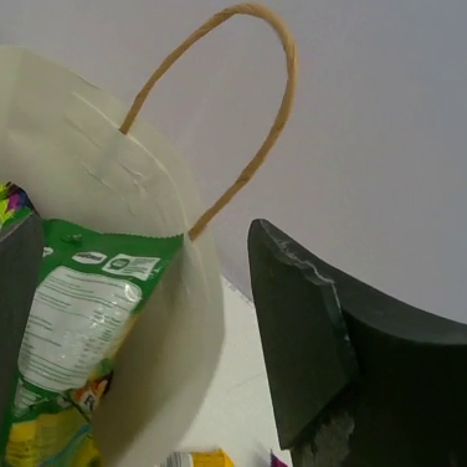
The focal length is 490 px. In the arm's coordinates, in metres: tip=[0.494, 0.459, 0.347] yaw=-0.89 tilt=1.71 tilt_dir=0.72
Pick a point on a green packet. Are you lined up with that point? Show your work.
Green packet: pixel (80, 324)
Spot straight below the gripper: (71, 383)
Gap right in the picture ≈ -0.001 m
Gap up in the picture ≈ 0.020 m
Picture right, in the arm's axes = (cos(yaw), sin(yaw)) = (cos(-0.89), sin(-0.89)) = (0.629, -0.777)
Picture up, in the arm's axes = (-sin(yaw), cos(yaw)) = (0.777, 0.629)
Move = gap right × picture right + gap up × picture up = -0.001 × (0.629, -0.777) + 0.020 × (0.777, 0.629) = (0.015, 0.013) m
Goal = tip + move = (0.494, 0.459) + (0.015, 0.013) = (0.509, 0.472) m
Distance to move = √(0.015² + 0.013²) = 0.01985 m
Lined up (within 0.02 m)? 0.01985 < 0.02, so yes
